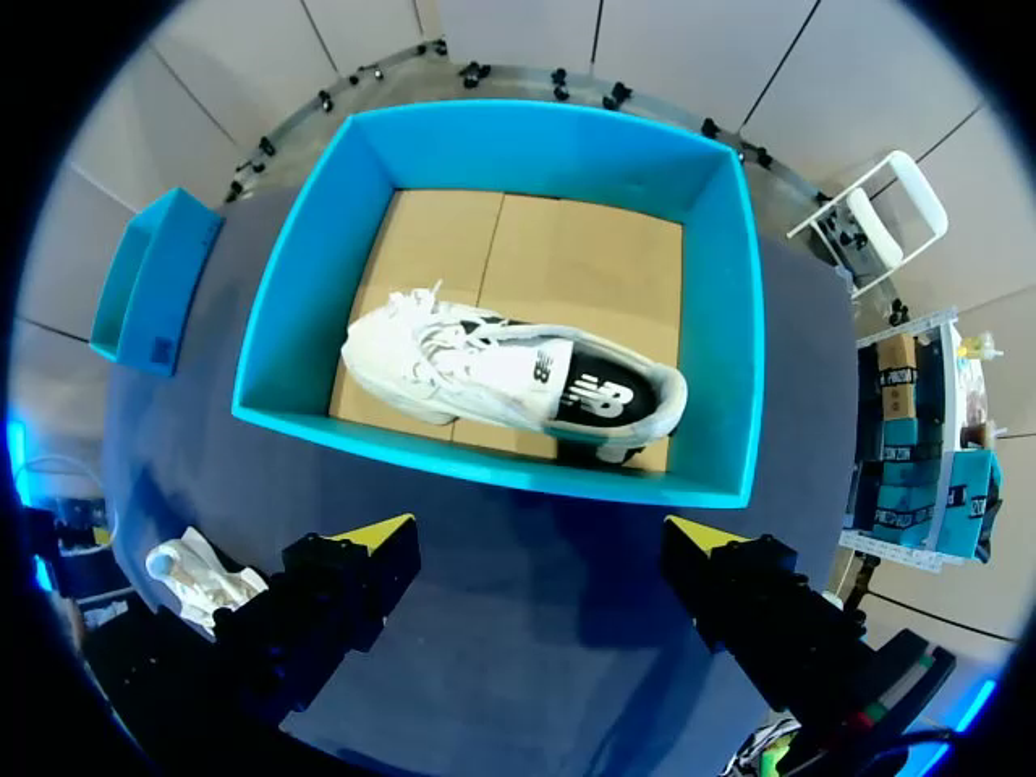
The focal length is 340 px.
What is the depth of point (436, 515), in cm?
31.2
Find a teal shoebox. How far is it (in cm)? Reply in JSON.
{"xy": [541, 149], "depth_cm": 26.7}
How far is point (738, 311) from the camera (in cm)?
21.7
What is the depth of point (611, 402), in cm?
27.7
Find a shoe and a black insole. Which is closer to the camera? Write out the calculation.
Shoe: pixel (444, 363), depth ~ 23.6 cm
Black insole: pixel (606, 395), depth ~ 27.8 cm
Comparison: 23.6 < 27.8
Answer: shoe
